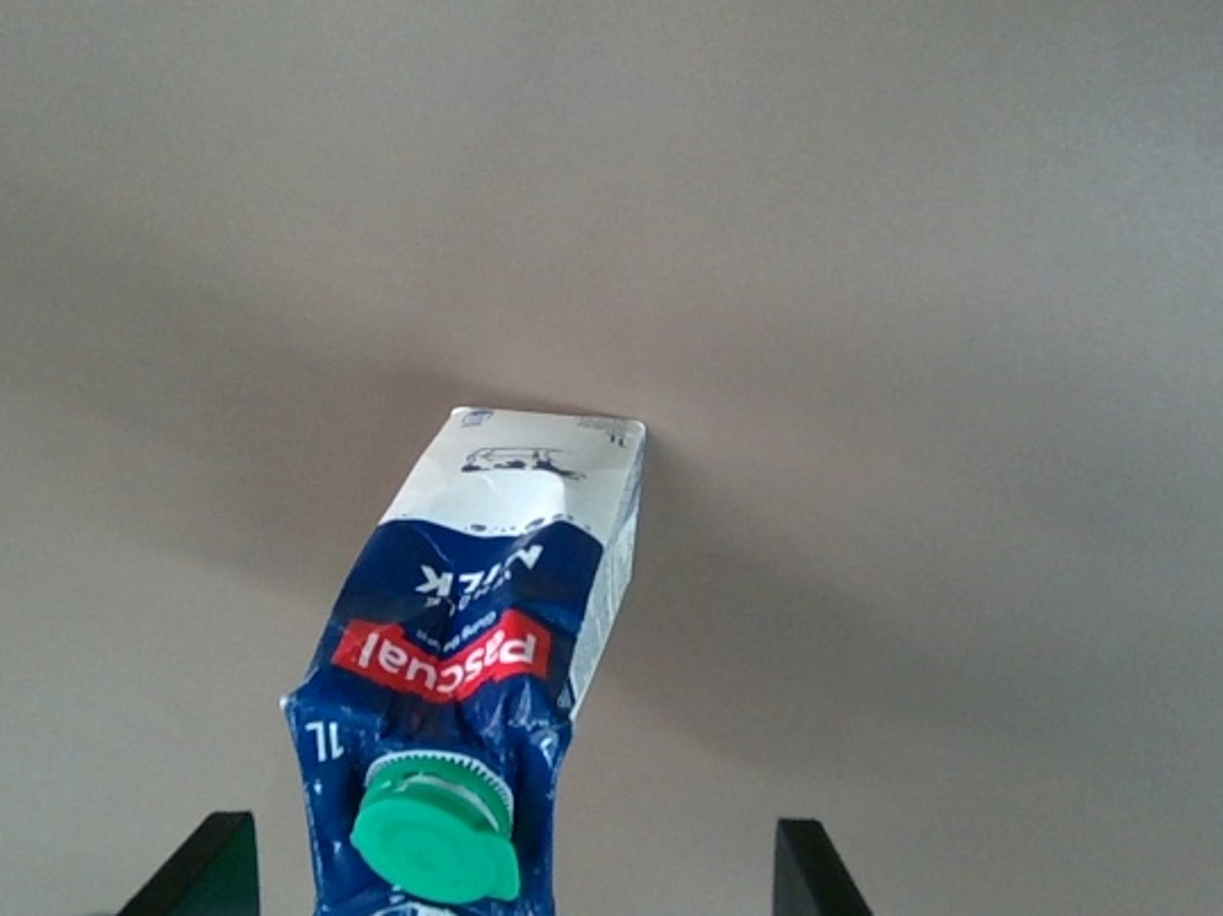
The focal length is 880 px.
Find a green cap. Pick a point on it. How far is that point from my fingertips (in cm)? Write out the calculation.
Where the fingertips would meet: pixel (525, 839), depth ≈ 16.4 cm
Green cap: pixel (439, 833), depth ≈ 16.7 cm
Forward = object depth - fingertip depth = 16.7 - 16.4 = 0.3 cm
Right of the fingertips ≈ -1.6 cm
Down from the fingertips ≈ 0.0 cm
Distance = sqrt(forward^2 + right^2 + down^2) = sqrt(0.3^2 + (-1.6)^2 + 0.0^2) = 1.6 cm
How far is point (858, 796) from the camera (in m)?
0.399
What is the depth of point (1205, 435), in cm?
31.3
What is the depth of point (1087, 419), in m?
0.315
